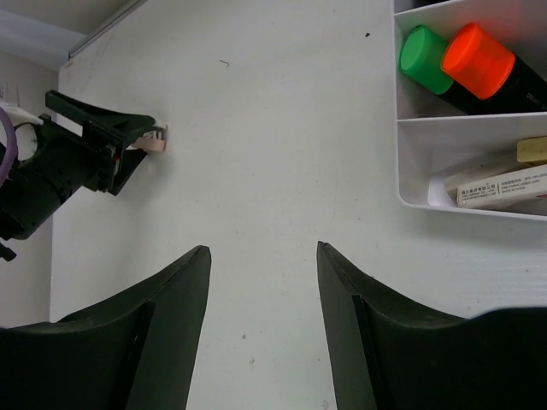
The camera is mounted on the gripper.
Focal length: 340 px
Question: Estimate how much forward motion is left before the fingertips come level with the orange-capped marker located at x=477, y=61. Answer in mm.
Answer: Around 87 millimetres

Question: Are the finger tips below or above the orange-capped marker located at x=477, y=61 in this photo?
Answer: Below

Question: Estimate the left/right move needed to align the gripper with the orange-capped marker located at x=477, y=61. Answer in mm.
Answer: Right 110 millimetres

